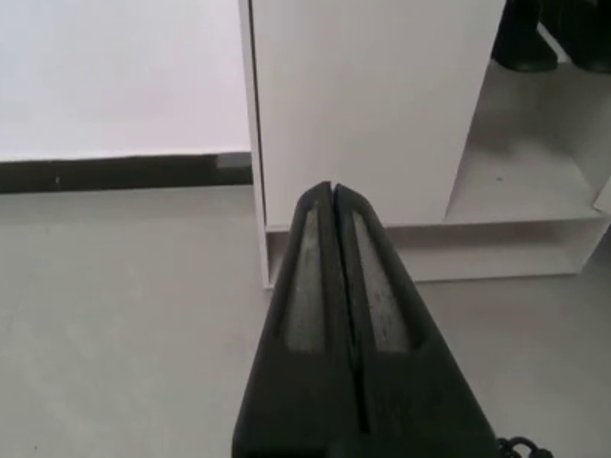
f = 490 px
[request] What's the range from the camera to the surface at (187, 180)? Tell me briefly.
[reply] The range from the camera to the surface at (187, 180) is 37.3 in.
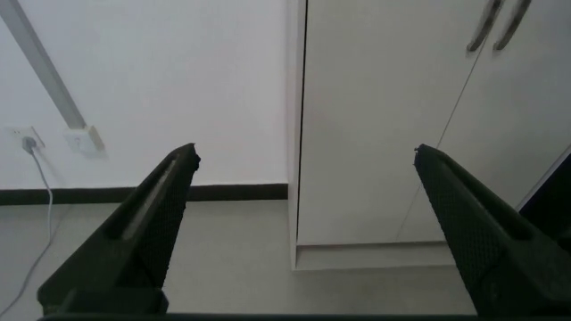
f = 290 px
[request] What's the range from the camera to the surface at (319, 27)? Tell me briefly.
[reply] The range from the camera to the surface at (319, 27) is 15.2 in.
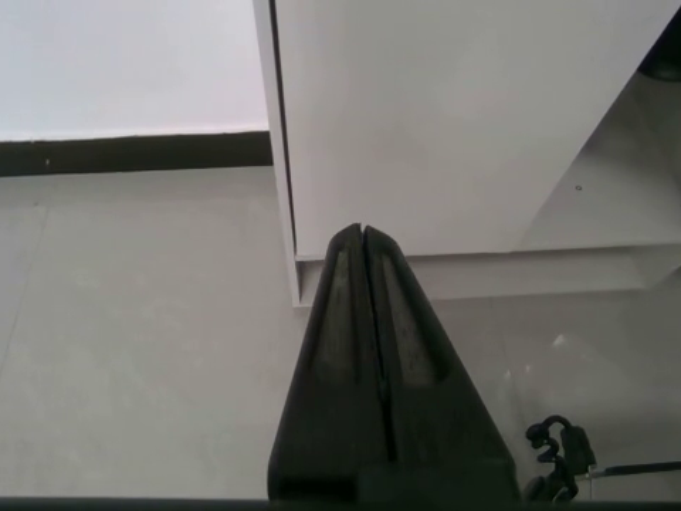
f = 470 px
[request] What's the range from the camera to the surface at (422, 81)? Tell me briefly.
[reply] The range from the camera to the surface at (422, 81) is 13.7 in.
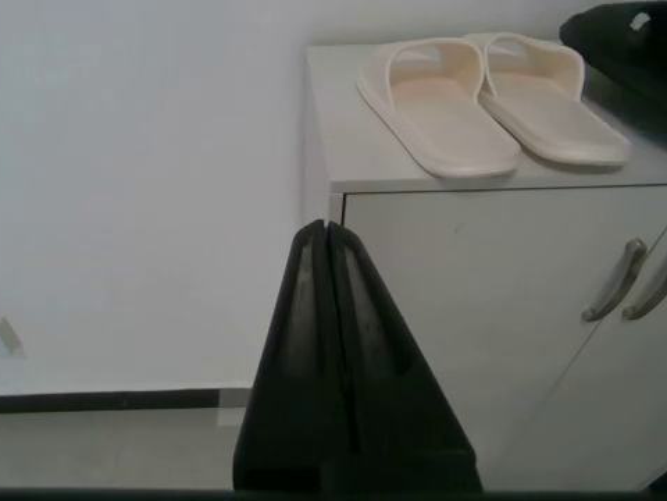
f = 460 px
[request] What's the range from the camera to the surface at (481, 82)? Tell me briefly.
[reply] The range from the camera to the surface at (481, 82) is 15.0 in.
